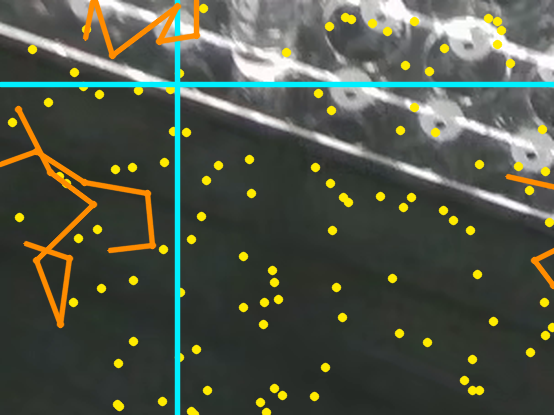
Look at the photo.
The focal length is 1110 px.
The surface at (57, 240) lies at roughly 10.6in from the camera.
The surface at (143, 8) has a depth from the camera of 11.4in.
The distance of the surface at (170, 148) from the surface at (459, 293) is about 3.1in.
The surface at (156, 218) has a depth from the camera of 10.7in.
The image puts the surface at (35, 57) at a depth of 11.3in.
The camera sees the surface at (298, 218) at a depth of 10.8in.
